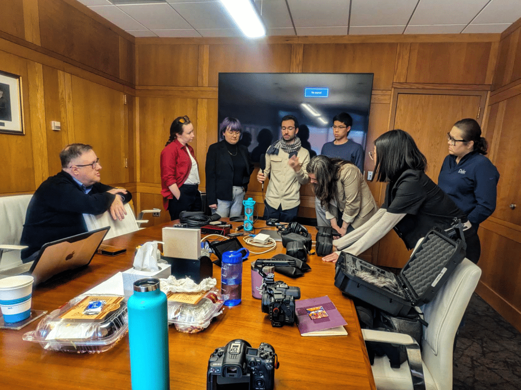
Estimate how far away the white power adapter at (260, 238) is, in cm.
177.5
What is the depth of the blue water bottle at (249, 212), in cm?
211.9
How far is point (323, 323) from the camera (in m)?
0.951
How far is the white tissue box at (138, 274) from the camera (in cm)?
94.9
